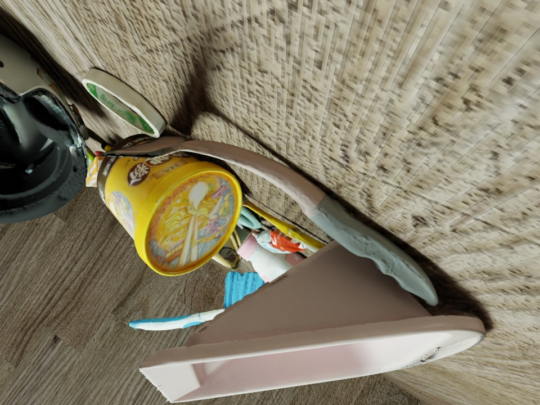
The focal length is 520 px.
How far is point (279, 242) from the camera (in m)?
0.60
